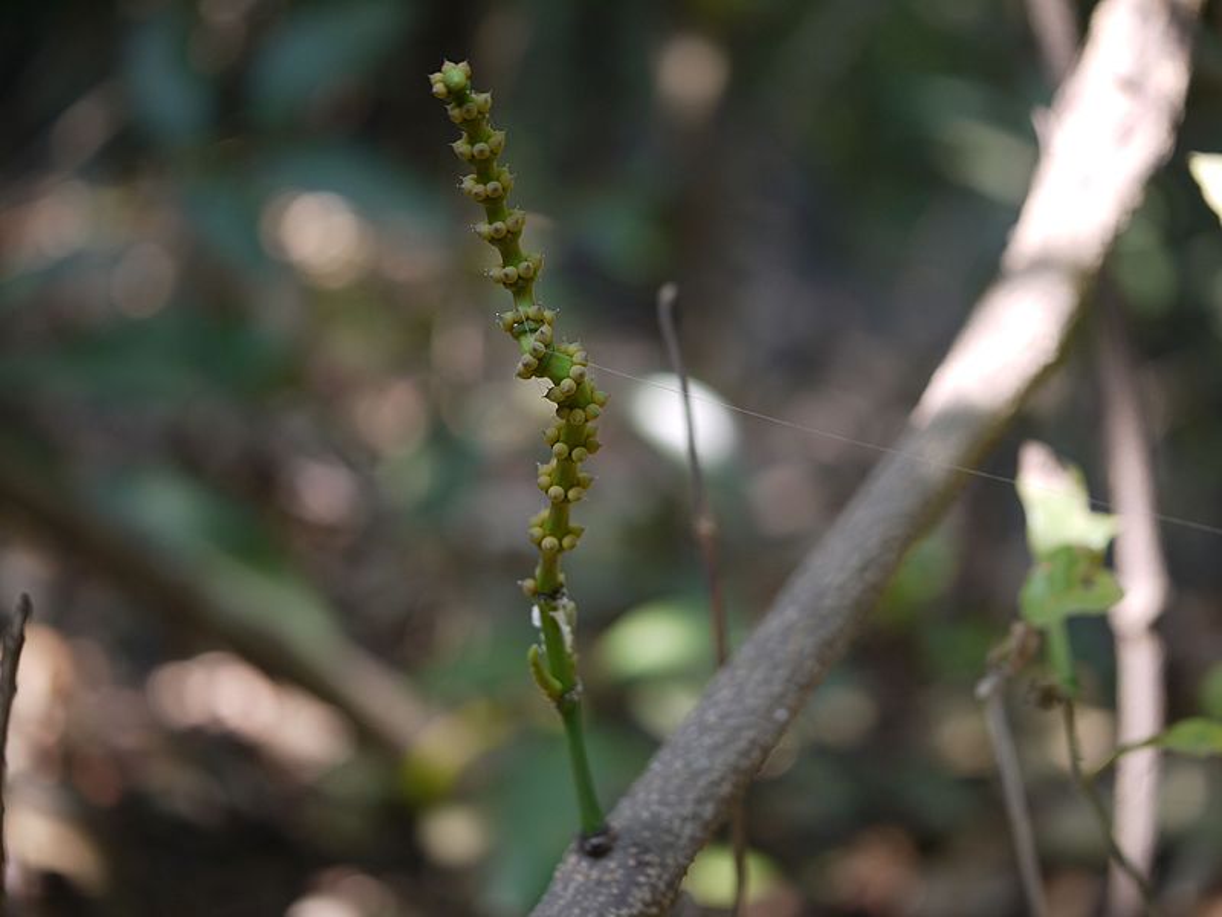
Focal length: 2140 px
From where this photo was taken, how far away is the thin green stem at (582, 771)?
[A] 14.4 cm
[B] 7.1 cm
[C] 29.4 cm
C
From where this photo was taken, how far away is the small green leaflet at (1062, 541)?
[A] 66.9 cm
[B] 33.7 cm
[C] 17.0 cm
B
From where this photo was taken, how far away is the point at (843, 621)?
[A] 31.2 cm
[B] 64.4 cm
A
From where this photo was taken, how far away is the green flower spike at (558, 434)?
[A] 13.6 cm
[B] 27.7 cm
B
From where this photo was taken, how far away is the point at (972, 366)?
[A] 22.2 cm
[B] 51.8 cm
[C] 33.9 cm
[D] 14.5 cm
C
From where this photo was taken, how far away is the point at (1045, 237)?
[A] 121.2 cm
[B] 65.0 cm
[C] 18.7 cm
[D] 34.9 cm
D
